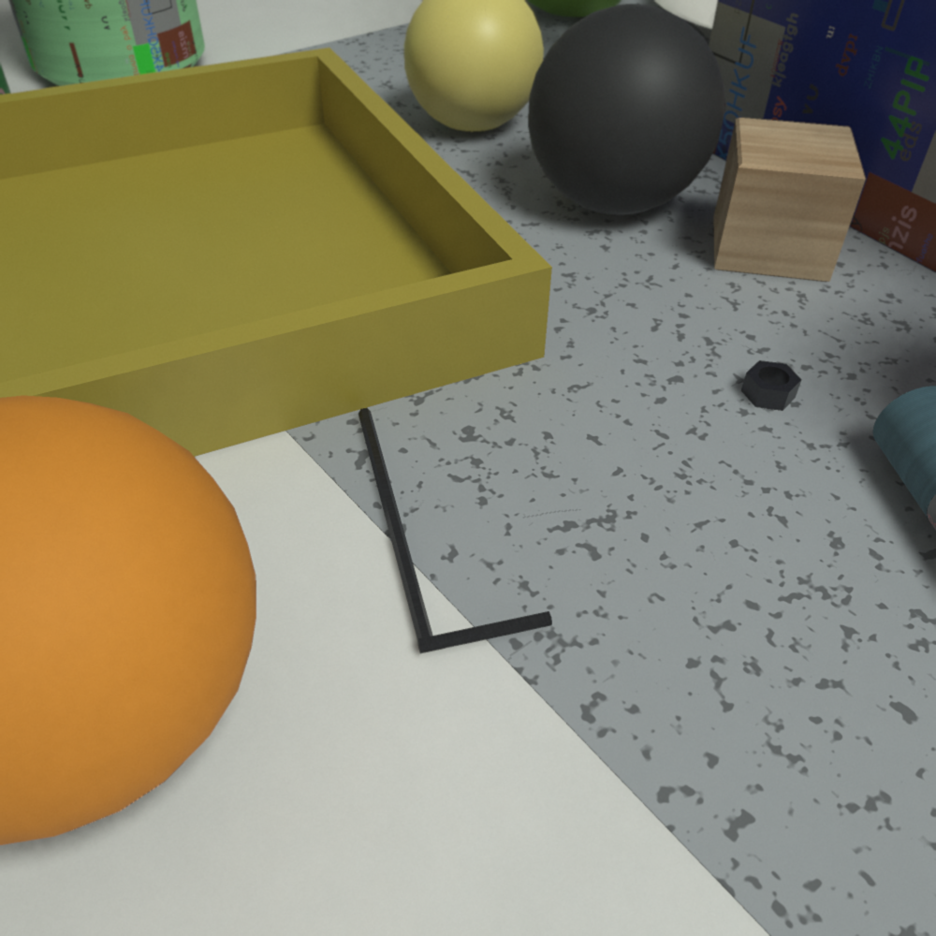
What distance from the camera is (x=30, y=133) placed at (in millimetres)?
319

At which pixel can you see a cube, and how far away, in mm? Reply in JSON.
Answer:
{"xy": [786, 198], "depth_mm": 267}

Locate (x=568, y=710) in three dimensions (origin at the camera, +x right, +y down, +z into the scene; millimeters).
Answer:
(20, 48, 170)

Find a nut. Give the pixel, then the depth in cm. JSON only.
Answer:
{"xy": [770, 385], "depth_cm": 23.4}

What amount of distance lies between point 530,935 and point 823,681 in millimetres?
78

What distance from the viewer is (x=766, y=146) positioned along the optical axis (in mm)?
272

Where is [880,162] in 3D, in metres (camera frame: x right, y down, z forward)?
(0.139, -0.103, 0.290)

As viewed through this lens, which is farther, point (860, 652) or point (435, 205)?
point (435, 205)

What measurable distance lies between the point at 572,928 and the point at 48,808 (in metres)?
0.084

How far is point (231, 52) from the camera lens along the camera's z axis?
17.07 inches

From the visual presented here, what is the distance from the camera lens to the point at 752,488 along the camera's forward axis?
21.5cm

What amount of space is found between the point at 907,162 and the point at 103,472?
27.0 centimetres

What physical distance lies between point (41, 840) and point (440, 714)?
74 millimetres

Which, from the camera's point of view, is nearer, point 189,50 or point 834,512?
point 834,512

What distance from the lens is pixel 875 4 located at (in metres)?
0.272

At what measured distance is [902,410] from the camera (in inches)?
8.27

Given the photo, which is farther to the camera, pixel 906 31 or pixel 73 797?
pixel 906 31

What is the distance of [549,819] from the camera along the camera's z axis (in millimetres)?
155

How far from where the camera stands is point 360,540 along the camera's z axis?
0.663 feet
